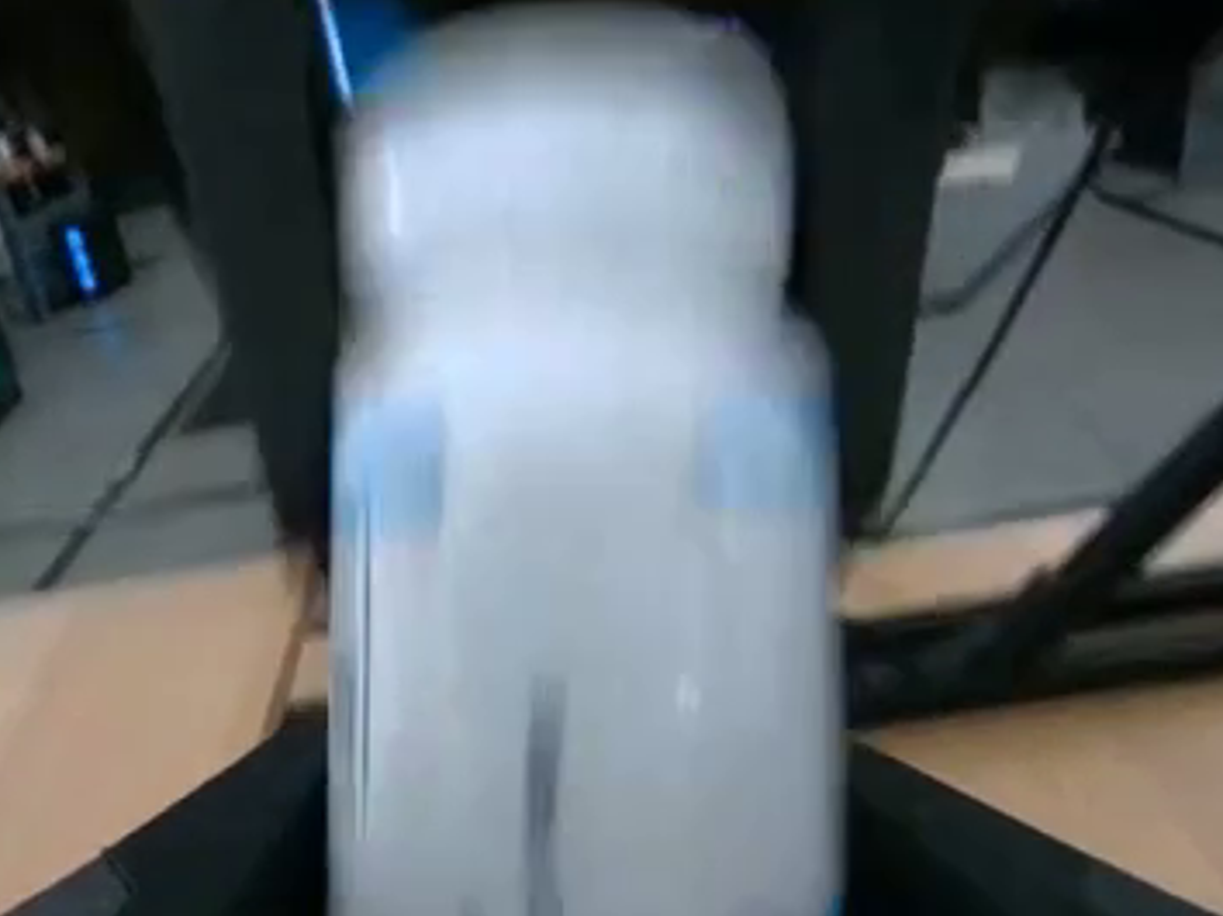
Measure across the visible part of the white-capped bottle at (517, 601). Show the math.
True size ~ 3.3 cm
Endpoints: (333, 601), (830, 601)
Size in the image = 830 - 333 = 497 px
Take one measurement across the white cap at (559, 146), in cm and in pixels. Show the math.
True size ~ 3.4 cm
Endpoints: (348, 150), (790, 142)
Size in the image = sqrt((790 - 348)**2 + (150 - 142)**2) = 442 px
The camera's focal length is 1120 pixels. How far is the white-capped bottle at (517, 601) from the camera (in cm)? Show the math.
Distance = focal length * true size / size in the image = 1120 * 3.3 / 497 = 7.4 cm
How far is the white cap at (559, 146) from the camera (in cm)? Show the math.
Distance = focal length * true size / size in the image = 1120 * 3.4 / 442 = 8.6 cm
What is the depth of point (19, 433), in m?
4.361
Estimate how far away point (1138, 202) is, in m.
4.126
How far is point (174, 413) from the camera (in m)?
4.197
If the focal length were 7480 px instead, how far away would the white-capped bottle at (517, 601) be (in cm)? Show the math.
Distance = focal length * true size / size in the image = 7480 * 3.3 / 497 = 49.7 cm
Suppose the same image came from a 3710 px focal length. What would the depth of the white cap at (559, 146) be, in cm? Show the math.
Distance = focal length * true size / size in the image = 3710 * 3.4 / 442 = 28.5 cm
